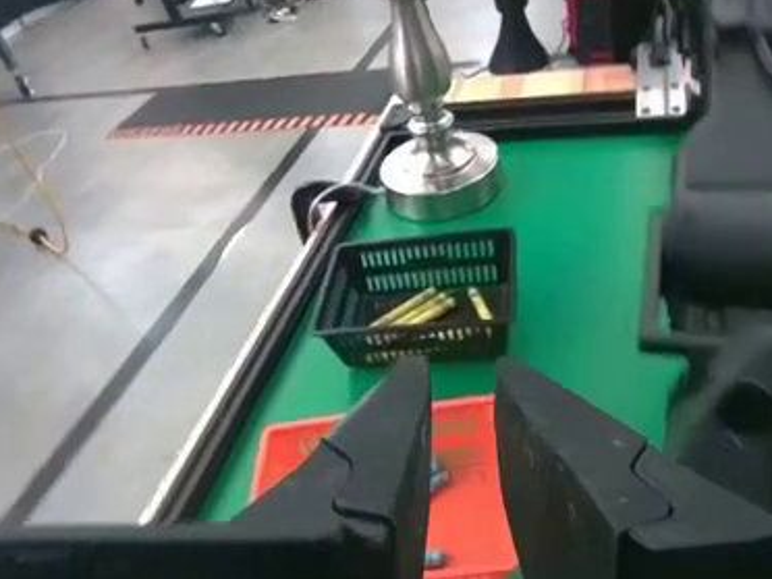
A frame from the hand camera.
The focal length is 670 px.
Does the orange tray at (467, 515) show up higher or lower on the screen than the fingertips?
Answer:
Lower.
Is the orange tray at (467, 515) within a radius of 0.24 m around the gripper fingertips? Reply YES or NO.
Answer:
NO.
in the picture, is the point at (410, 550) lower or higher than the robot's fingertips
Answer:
Lower.
